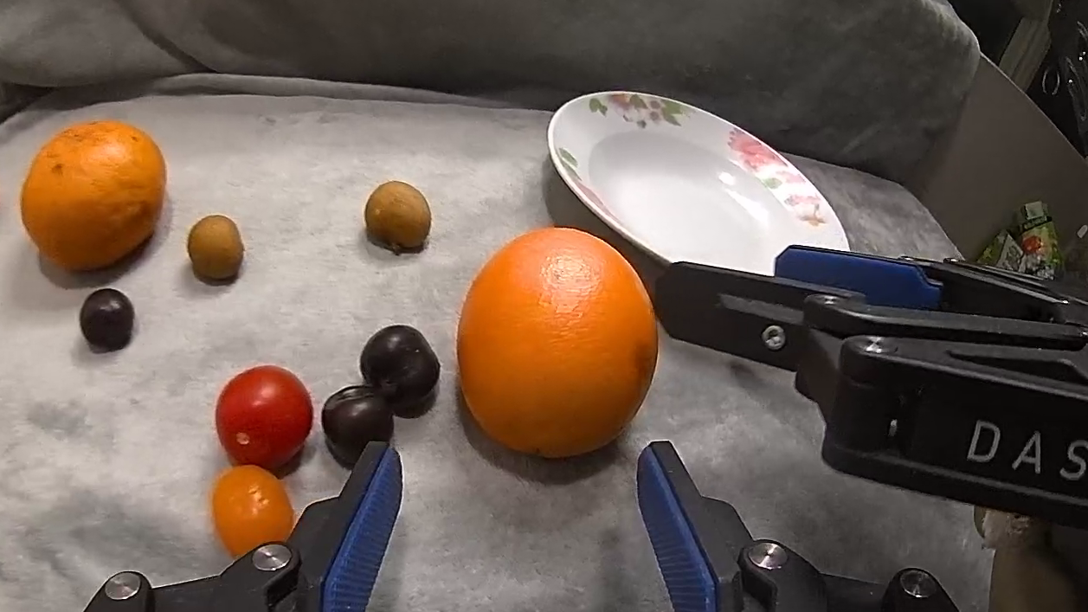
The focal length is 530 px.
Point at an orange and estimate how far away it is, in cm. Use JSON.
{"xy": [556, 324], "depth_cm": 14.1}
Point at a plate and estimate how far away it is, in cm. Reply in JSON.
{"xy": [692, 187], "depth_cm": 30.0}
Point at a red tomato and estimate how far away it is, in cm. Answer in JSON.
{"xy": [263, 418], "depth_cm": 13.5}
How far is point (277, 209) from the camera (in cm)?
22.1
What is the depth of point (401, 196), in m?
0.212
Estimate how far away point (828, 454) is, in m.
0.068
